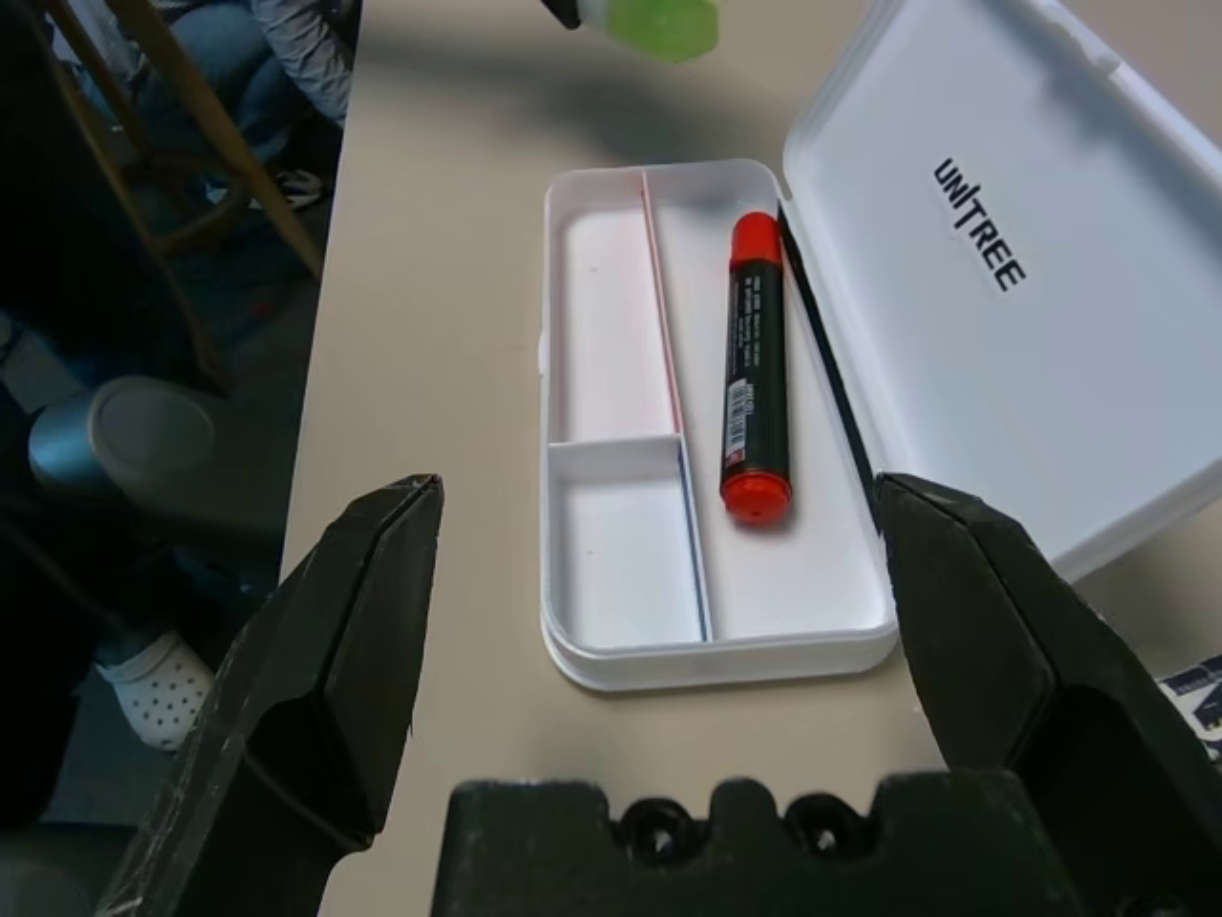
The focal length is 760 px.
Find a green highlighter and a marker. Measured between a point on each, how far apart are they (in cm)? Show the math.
Green highlighter: at (669, 29), depth ≈ 24.7 cm
Marker: at (757, 491), depth ≈ 19.0 cm
Difference in the image plane ≈ 15.1 cm
Depth difference = 24.7 - 19.0 = 5.7 cm
Total distance = √(difference in the image plane² + depth difference²) = √(15.1² + 5.7²) = 16.1 cm
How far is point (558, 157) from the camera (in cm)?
32.2
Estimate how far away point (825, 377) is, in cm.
22.7
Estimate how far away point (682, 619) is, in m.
0.181
